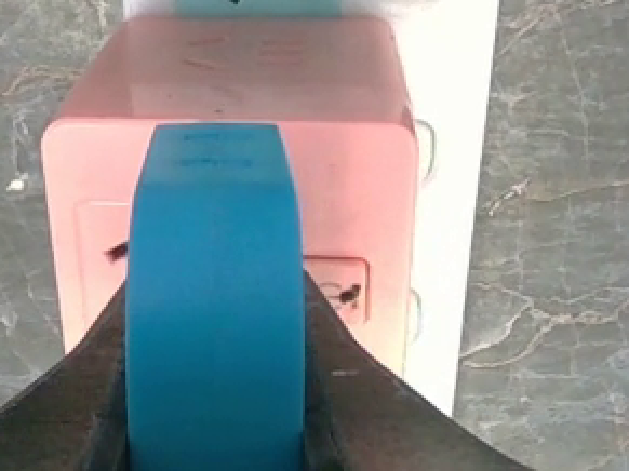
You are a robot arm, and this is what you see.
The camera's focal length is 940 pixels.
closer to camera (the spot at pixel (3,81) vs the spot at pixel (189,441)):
The spot at pixel (189,441)
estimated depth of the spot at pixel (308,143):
14.0cm
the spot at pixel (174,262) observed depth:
9.8cm
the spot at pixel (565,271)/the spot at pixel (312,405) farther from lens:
The spot at pixel (565,271)
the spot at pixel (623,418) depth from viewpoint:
27.7cm
